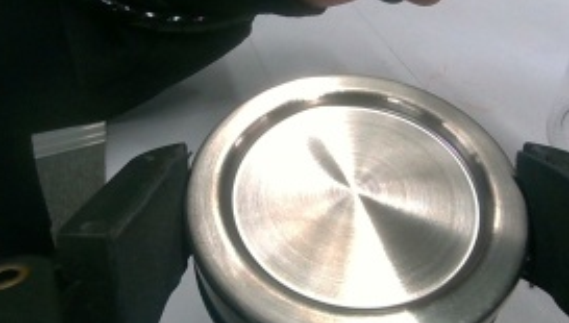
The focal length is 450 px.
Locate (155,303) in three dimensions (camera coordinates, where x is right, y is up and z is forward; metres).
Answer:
(-0.022, -0.024, 0.078)

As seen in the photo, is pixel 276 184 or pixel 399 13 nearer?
pixel 276 184

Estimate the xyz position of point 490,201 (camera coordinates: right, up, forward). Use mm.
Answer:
(40, -8, 87)

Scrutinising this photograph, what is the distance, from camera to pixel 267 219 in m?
0.087

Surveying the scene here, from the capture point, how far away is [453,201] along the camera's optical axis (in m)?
0.087

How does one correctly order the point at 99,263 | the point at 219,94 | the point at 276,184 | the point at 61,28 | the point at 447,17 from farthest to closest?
the point at 447,17, the point at 219,94, the point at 61,28, the point at 276,184, the point at 99,263

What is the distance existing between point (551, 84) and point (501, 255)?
10.10 inches

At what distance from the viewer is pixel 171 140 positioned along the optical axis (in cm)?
27.2

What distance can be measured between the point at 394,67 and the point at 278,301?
0.859ft

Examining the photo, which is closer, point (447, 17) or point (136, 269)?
point (136, 269)

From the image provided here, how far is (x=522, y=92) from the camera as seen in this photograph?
0.282 metres

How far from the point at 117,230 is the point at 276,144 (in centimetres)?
4.0

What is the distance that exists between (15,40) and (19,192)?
0.735 ft

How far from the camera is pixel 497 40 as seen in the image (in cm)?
32.5

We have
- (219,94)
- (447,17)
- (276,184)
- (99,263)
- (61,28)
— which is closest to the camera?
(99,263)

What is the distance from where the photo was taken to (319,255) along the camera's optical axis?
0.269 feet

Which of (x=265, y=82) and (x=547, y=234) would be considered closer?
(x=547, y=234)

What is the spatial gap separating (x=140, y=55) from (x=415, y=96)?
0.562 ft

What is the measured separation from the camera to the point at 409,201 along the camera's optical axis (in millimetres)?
88

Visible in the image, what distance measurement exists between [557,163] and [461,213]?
0.067 ft

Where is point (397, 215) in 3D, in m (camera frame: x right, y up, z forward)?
(0.022, -0.010, 0.086)

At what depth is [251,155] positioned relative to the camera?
3.73 inches

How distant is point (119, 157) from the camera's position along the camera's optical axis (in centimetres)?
26.6
